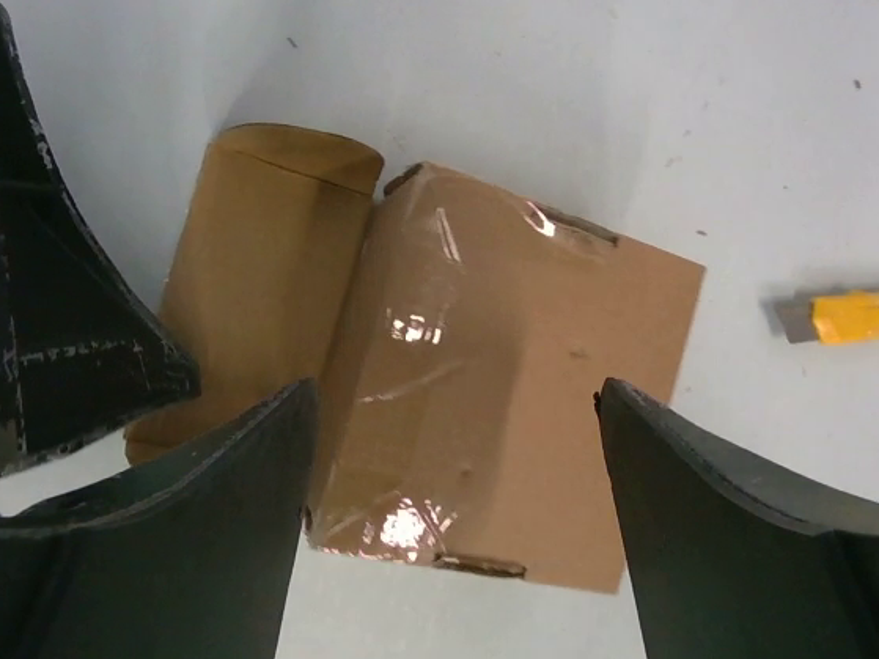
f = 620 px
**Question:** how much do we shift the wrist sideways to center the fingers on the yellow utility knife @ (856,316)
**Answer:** 18.2 centimetres right or so.

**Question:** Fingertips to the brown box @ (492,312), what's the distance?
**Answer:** The gap is 3.8 centimetres.

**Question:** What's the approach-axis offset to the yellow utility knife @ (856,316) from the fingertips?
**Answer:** 9.9 centimetres ahead.

